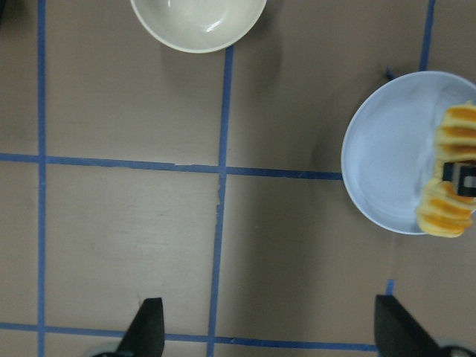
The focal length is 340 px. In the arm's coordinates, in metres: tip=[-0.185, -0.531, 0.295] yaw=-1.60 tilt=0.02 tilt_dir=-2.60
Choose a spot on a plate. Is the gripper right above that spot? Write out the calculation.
Plate: pixel (390, 156)
Spot straight below the gripper: (247, 195)
Gap right in the image ~ 0.189 m
Gap up in the image ~ 0.051 m
Image right, in the arm's axes = (cos(yaw), sin(yaw)) = (cos(-1.60), sin(-1.60)) = (-0.029, -1.000)
Image up, in the arm's axes = (-sin(yaw), cos(yaw)) = (1.000, -0.029)
Move = gap right * image right + gap up * image up = 0.189 * (-0.029, -1.000) + 0.051 * (1.000, -0.029) = (0.046, -0.190) m
New position = tip + move = (-0.185, -0.531) + (0.046, -0.190) = (-0.139, -0.721) m
Distance to move = sqrt(0.046**2 + (-0.190)**2) = 0.195 m
Lined up (within 0.02 m)? 0.195 >= 0.02, so no
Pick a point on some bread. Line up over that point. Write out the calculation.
Bread: pixel (448, 186)
Spot straight below the gripper: (247, 195)
Gap right in the image ~ 0.234 m
Gap up in the image ~ 0.018 m
Image right, in the arm's axes = (cos(yaw), sin(yaw)) = (cos(-1.60), sin(-1.60)) = (-0.029, -1.000)
Image up, in the arm's axes = (-sin(yaw), cos(yaw)) = (1.000, -0.029)
Move = gap right * image right + gap up * image up = 0.234 * (-0.029, -1.000) + 0.018 * (1.000, -0.029) = (0.011, -0.235) m
New position = tip + move = (-0.185, -0.531) + (0.011, -0.235) = (-0.174, -0.766) m
Distance to move = sqrt(0.011**2 + (-0.235)**2) = 0.235 m
Already lined up (within 0.02 m)? 0.235 >= 0.02, so no
